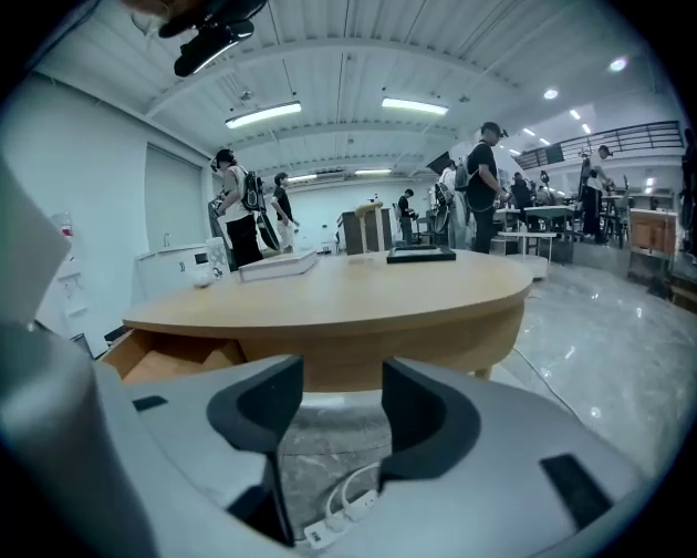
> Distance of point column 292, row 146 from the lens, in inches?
I'd estimate 126.5in.
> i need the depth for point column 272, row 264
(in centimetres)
37.7cm, roughly.
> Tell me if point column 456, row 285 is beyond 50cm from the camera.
Nope
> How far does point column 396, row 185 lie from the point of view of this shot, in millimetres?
4907mm or so.
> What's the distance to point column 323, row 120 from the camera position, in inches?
Estimated at 97.6in.
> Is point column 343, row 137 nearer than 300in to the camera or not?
Yep
